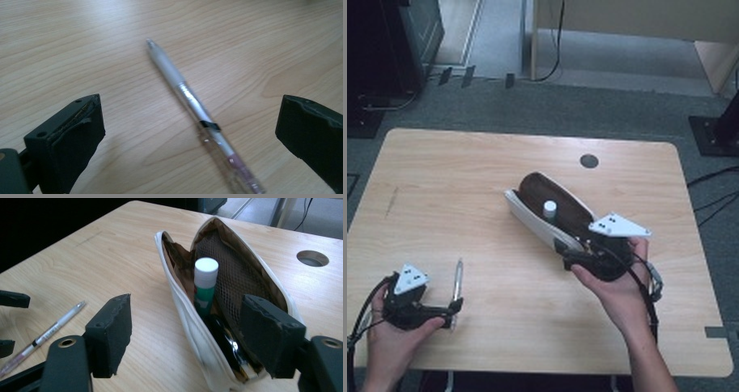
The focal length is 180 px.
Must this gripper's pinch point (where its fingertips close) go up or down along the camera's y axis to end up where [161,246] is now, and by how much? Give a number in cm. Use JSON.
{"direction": "up", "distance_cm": 6.4}

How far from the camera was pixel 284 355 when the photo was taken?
6.8 cm

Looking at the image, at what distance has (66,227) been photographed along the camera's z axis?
0.679 meters

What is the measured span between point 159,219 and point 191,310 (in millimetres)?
416

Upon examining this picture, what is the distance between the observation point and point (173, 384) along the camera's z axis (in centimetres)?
20.6

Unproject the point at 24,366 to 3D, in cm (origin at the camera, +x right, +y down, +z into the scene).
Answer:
(-20.3, 10.0, 24.3)

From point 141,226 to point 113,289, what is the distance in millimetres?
233

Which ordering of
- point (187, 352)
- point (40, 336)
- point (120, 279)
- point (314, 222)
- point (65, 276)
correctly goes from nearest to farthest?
point (187, 352), point (40, 336), point (120, 279), point (65, 276), point (314, 222)

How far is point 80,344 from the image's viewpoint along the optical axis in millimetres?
64

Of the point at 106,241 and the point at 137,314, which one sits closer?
the point at 137,314

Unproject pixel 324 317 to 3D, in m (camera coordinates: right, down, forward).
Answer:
(0.213, 0.031, 0.242)

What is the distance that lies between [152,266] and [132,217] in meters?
0.252

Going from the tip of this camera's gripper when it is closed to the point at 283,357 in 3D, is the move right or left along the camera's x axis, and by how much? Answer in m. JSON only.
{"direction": "right", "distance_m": 0.035}

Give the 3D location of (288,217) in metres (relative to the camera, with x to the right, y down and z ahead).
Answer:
(1.063, -0.699, 1.579)

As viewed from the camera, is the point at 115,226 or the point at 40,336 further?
the point at 115,226

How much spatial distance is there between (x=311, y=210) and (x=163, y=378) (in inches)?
87.17

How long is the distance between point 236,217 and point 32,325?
1920 mm

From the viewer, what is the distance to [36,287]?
355 millimetres

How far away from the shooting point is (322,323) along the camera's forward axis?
9.27 inches

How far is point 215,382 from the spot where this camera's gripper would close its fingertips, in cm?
8.9

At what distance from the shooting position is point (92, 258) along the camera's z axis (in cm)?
39.8

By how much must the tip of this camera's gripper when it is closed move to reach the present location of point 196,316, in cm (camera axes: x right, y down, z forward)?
(1.2, 1.1, 2.8)

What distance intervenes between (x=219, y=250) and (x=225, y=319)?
94 millimetres

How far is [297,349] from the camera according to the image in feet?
0.220

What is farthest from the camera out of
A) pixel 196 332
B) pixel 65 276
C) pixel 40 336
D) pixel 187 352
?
pixel 65 276

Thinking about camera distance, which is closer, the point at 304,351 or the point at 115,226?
the point at 304,351

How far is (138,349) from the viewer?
0.788 ft
